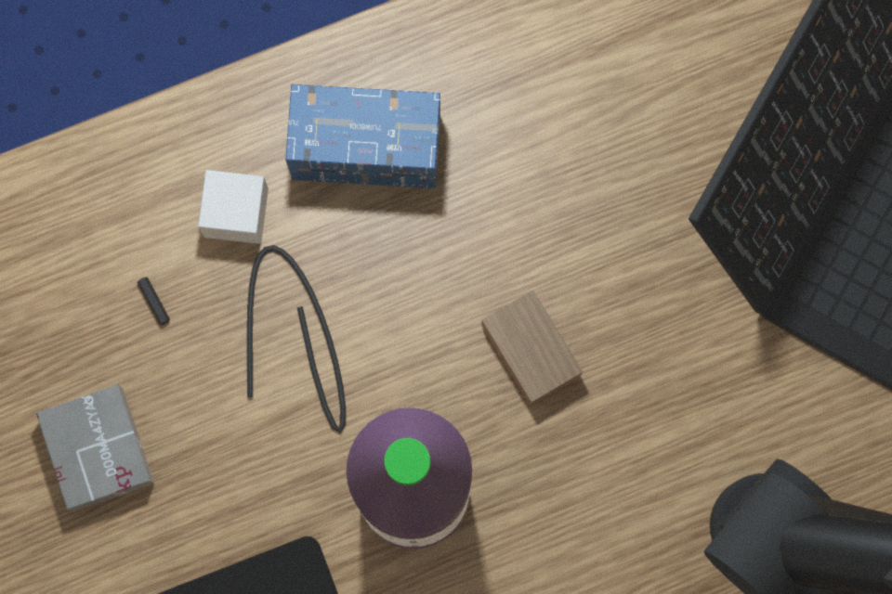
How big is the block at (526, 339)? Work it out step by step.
Physical size ~ 7.8 cm
Edges: (506, 306), (556, 389)
Size in pixels = sqrt((556 - 506)**2 + (389 - 306)**2) = 97 px
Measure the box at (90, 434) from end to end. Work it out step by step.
Physical size ~ 8.4 cm
Edges: (78, 398), (111, 497)
Size in pixels = sqrt((111 - 78)**2 + (497 - 398)**2) = 104 px
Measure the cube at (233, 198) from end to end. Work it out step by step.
Physical size ~ 5.4 cm
Edges: (229, 239), (237, 174)
Size in pixels = sqrt((237 - 229)**2 + (239 - 174)**2) = 65 px
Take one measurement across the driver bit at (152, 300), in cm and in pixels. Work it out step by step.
Physical size ~ 4.1 cm
Edges: (141, 279), (165, 323)
Size in pixels = sqrt((165 - 141)**2 + (323 - 279)**2) = 50 px
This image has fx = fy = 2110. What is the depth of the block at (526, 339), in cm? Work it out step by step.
Depth = focal length * physical size / size in pixels = 2110 * 7.8 / 97 = 169.7 cm
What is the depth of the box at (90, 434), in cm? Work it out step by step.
Depth = focal length * physical size / size in pixels = 2110 * 8.4 / 104 = 170.4 cm
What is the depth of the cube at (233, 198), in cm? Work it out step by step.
Depth = focal length * physical size / size in pixels = 2110 * 5.4 / 65 = 175.3 cm
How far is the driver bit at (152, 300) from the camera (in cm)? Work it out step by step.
Depth = focal length * physical size / size in pixels = 2110 * 4.1 / 50 = 173.0 cm
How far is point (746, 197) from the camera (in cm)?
159.7
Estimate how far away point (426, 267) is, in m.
1.73
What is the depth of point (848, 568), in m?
1.29
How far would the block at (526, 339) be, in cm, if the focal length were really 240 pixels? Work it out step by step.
Depth = focal length * physical size / size in pixels = 240 * 7.8 / 97 = 19.3 cm
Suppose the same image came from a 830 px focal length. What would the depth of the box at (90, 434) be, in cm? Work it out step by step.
Depth = focal length * physical size / size in pixels = 830 * 8.4 / 104 = 67.0 cm
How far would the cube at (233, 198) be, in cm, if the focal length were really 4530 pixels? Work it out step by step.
Depth = focal length * physical size / size in pixels = 4530 * 5.4 / 65 = 376.3 cm
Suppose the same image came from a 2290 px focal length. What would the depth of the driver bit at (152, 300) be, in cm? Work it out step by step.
Depth = focal length * physical size / size in pixels = 2290 * 4.1 / 50 = 187.8 cm
